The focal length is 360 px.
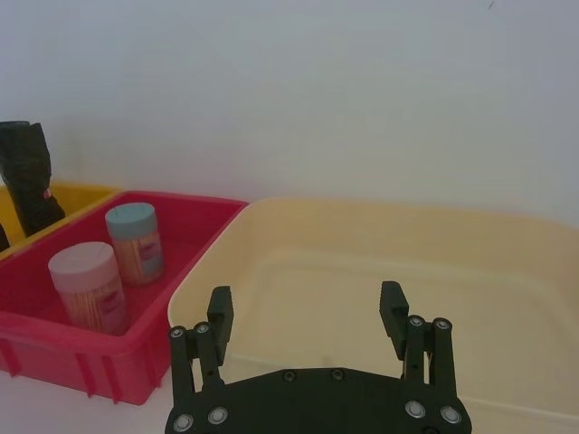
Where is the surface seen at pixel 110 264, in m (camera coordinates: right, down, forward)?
(-0.152, 0.041, 0.302)

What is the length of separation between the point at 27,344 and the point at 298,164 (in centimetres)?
30.4

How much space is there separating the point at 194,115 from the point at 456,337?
14.63 inches

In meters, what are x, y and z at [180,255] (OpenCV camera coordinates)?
(-0.138, 0.050, 0.450)

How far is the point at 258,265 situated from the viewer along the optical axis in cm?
42.6

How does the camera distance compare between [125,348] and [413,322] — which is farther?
[125,348]

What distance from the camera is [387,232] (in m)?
0.42

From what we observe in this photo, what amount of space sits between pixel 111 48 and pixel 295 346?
1.304ft

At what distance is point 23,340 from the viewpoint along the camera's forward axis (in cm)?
24.1

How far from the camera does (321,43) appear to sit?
36.9 centimetres

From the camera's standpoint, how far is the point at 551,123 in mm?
353

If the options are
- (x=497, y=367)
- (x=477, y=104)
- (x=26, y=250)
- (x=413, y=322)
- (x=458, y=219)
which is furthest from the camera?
(x=458, y=219)

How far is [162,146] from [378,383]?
423 mm

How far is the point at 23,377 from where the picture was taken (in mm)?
290

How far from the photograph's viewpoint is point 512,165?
37.6 cm

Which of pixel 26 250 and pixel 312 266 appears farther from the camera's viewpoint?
pixel 312 266

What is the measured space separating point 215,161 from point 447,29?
29.0 cm

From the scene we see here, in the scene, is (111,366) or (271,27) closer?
(111,366)

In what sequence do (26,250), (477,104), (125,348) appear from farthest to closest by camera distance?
(477,104)
(26,250)
(125,348)

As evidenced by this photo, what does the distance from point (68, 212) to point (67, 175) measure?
58 mm

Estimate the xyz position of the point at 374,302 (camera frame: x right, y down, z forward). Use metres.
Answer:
(0.089, 0.091, 0.374)

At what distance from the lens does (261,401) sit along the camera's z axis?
4.12 inches

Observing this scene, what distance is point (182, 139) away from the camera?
44.8cm
